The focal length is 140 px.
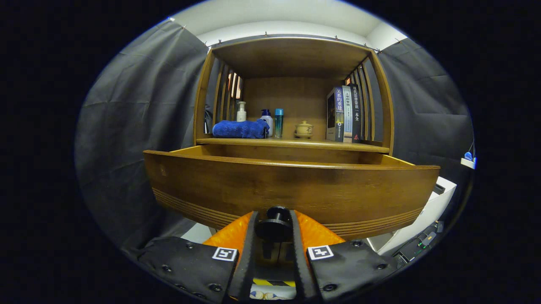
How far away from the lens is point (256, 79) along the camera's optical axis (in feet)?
2.133

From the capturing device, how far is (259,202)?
0.154 meters

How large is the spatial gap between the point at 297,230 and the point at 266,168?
0.256 ft

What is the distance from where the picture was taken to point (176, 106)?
2.658ft

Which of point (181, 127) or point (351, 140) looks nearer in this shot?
point (351, 140)

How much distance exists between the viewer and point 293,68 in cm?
50.8

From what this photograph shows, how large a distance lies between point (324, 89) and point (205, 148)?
63.6 centimetres

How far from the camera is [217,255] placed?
54 mm

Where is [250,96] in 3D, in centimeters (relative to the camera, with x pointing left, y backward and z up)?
(12.7, -67.8, 37.9)

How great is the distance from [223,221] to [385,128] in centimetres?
44.6

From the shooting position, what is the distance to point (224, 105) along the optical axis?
0.507 meters

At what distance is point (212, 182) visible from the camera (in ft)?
0.516

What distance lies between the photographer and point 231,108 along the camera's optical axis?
1.857 feet

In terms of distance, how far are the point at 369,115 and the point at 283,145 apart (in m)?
0.349

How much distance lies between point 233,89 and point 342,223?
0.675 m

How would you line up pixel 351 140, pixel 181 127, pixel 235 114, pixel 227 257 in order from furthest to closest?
pixel 181 127, pixel 235 114, pixel 351 140, pixel 227 257

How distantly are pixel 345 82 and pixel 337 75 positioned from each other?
69 millimetres

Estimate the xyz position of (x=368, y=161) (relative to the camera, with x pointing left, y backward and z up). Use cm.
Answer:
(-28.7, -34.8, -1.2)

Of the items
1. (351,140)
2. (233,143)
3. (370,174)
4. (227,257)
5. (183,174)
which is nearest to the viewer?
(227,257)

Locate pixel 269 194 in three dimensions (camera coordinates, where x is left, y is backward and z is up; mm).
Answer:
(5, -151, -48)

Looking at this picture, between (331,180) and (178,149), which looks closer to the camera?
(331,180)

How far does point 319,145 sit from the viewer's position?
31.1 centimetres

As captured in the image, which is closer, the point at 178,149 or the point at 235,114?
the point at 235,114
